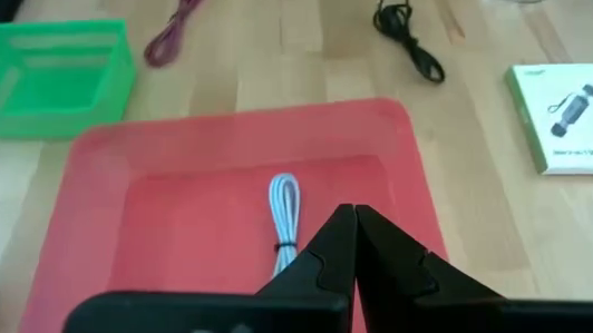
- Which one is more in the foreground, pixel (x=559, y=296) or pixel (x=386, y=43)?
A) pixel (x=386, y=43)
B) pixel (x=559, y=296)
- B)
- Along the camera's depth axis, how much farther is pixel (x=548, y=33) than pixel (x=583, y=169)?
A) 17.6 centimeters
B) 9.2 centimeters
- B)
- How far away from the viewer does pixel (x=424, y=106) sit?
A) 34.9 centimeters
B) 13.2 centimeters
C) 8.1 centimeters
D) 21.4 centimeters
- A)
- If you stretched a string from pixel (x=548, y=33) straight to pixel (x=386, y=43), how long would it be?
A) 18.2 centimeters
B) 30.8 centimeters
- A)
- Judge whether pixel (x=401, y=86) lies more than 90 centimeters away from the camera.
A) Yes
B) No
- B)
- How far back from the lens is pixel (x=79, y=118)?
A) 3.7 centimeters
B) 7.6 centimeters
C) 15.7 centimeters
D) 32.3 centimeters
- D)
